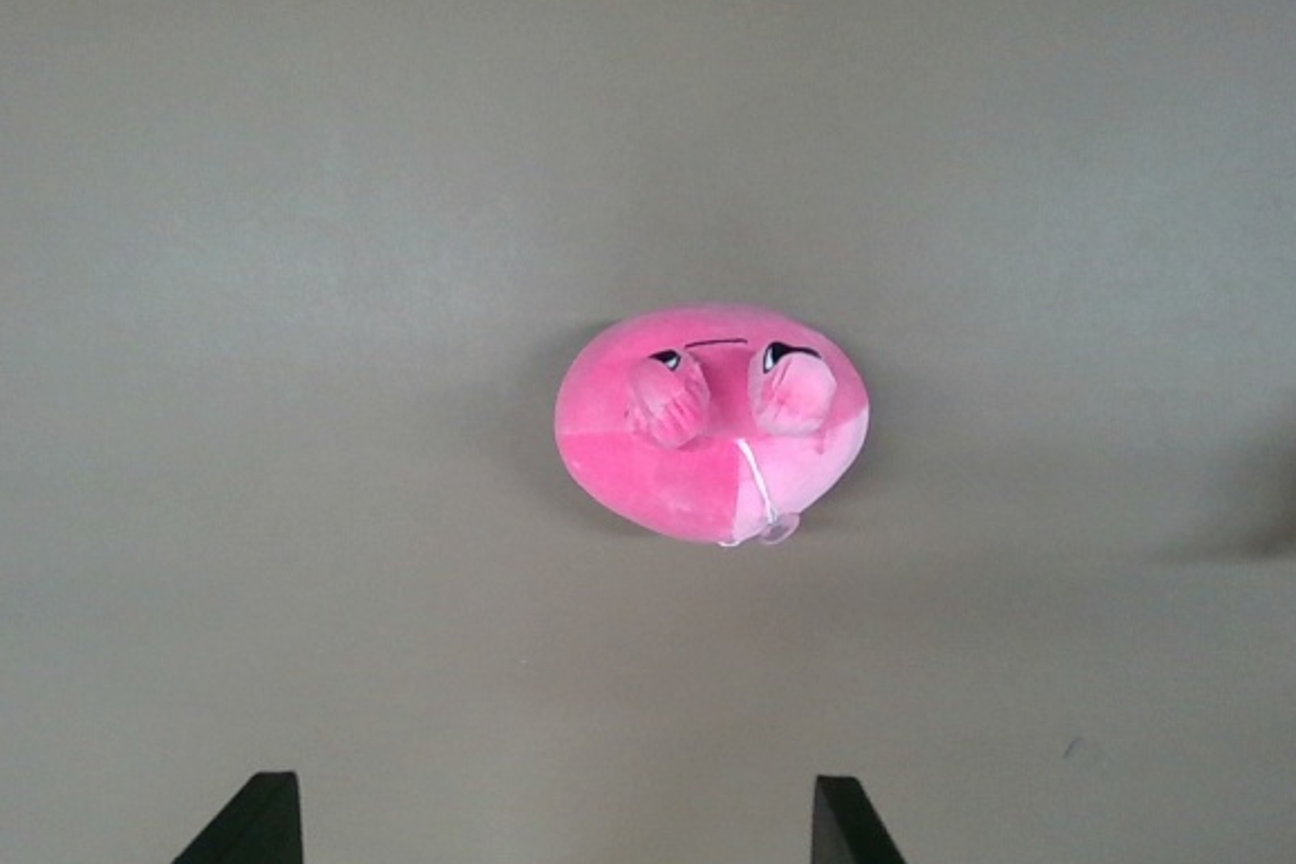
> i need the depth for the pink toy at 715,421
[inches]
roughly 18.4 inches
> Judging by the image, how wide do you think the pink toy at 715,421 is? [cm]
roughly 18.5 centimeters
